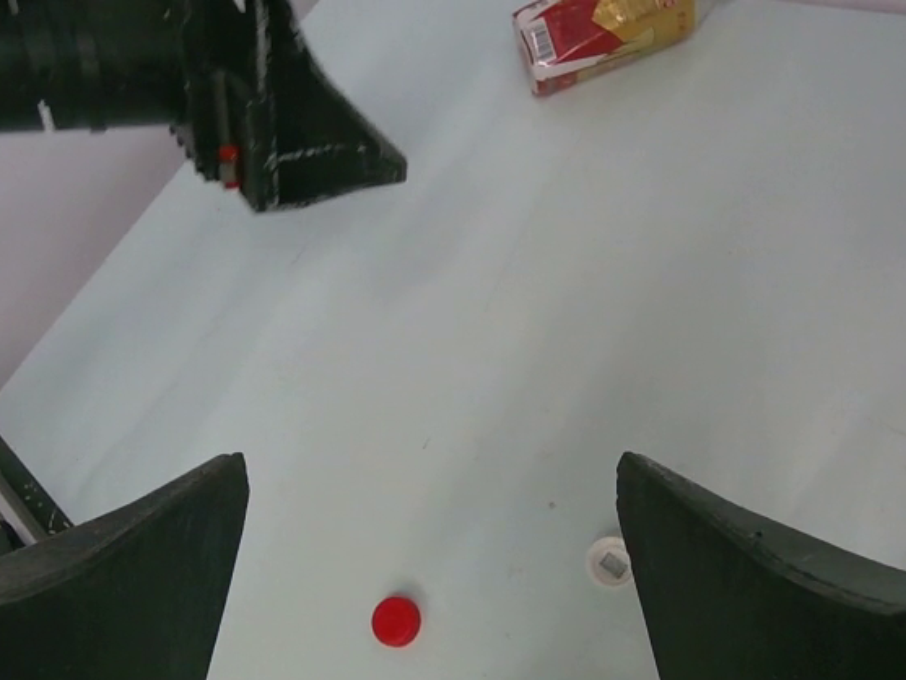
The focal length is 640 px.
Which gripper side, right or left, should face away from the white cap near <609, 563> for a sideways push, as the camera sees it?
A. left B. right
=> A
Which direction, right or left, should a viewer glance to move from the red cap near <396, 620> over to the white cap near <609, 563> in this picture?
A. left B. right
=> B
